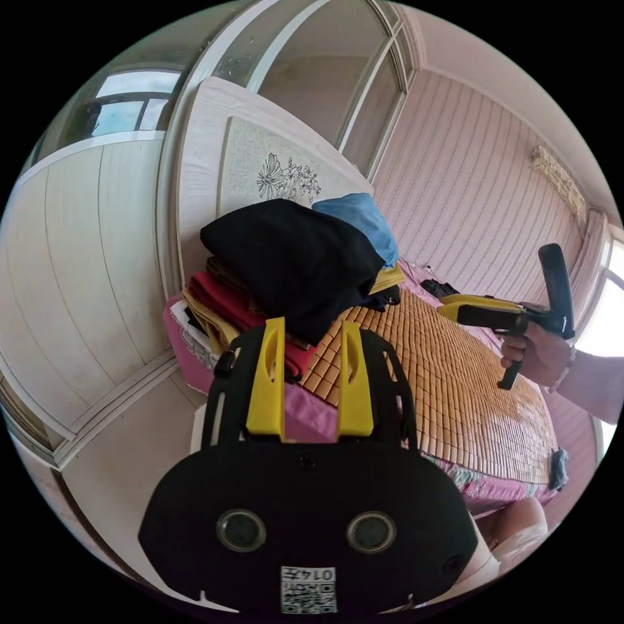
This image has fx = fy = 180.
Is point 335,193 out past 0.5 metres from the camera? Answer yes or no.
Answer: yes
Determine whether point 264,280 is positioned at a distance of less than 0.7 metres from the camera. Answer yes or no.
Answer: yes
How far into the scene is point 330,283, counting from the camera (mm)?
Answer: 370
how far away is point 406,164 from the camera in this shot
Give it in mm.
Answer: 1770
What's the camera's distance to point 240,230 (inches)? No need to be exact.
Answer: 15
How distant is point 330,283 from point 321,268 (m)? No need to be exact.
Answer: 0.04
